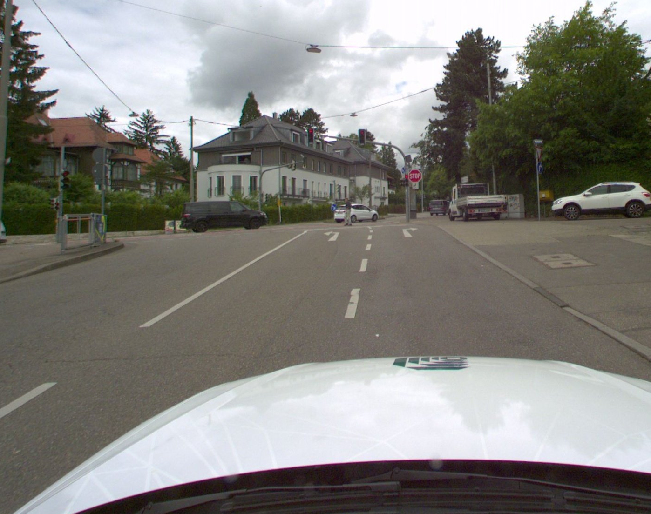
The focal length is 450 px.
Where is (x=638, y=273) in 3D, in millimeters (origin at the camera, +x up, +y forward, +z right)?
(-324, 6499, 5011)

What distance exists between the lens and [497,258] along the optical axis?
9.16 meters

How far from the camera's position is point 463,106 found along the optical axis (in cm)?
3631

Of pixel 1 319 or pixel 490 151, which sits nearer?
pixel 1 319

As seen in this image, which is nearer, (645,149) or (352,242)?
(352,242)

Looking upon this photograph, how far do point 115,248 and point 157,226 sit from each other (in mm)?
26524

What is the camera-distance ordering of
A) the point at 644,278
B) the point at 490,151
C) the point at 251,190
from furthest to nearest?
the point at 251,190 → the point at 490,151 → the point at 644,278

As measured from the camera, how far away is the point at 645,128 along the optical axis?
58.2ft

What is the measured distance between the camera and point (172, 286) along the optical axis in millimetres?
8631

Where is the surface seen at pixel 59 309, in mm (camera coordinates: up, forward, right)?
(-642, 7435, -3543)

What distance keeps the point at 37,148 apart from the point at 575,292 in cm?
5735

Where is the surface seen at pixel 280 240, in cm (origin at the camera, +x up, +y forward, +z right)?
(61, 1650, -142)

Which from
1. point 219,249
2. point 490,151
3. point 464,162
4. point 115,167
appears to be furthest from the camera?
point 115,167

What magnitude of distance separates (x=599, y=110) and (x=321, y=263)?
18918 millimetres

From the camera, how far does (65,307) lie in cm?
755

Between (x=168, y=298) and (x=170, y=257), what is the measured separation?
19.9 feet

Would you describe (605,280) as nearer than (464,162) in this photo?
Yes

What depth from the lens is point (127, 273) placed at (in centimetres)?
1062

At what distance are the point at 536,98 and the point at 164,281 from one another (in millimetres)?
19261

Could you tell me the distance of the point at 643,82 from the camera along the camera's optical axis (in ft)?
59.9

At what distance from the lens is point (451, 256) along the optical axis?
9.76 meters

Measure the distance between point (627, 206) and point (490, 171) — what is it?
11.7 meters

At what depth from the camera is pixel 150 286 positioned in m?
8.91
